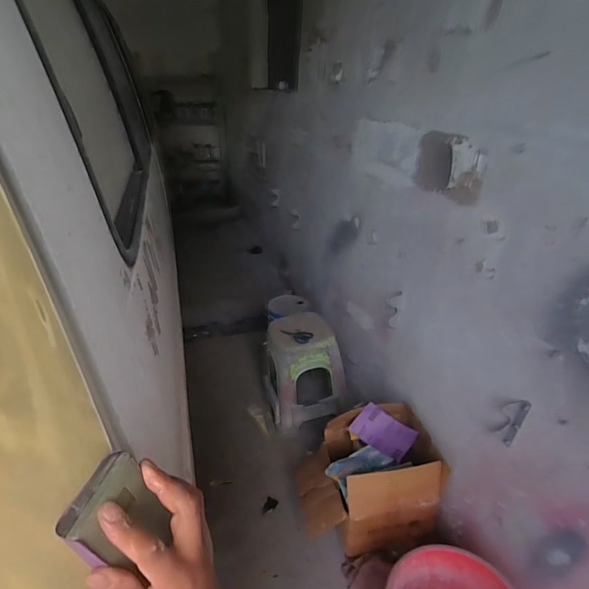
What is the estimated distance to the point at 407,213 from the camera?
1.595 m

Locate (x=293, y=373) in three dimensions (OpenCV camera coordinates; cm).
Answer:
(-1.3, 37.9, 178.8)

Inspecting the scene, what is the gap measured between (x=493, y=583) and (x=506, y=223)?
3.330 ft

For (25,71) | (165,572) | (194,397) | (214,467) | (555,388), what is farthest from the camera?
(194,397)

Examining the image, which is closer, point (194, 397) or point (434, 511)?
point (434, 511)

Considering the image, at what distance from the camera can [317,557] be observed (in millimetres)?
1321

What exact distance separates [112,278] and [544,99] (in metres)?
1.029

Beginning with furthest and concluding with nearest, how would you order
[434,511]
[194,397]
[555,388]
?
1. [194,397]
2. [434,511]
3. [555,388]

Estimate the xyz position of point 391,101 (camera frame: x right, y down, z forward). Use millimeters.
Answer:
(368, -729, 1709)

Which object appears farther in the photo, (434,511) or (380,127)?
(380,127)

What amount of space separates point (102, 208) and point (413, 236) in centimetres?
129.3

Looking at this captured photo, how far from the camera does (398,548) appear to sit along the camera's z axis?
141.1cm

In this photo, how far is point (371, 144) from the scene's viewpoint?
1.861 metres

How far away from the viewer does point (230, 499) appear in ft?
4.976

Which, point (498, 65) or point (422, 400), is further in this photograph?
point (422, 400)

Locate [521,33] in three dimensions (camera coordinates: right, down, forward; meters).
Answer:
(0.529, -0.598, 1.076)

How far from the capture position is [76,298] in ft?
1.043

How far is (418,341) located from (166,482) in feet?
4.327

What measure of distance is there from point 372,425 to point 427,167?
93.9 cm

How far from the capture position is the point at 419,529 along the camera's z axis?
1353 millimetres

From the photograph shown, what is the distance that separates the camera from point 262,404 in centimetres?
233.6

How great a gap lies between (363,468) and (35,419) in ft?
4.360

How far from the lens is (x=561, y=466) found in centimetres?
95.3
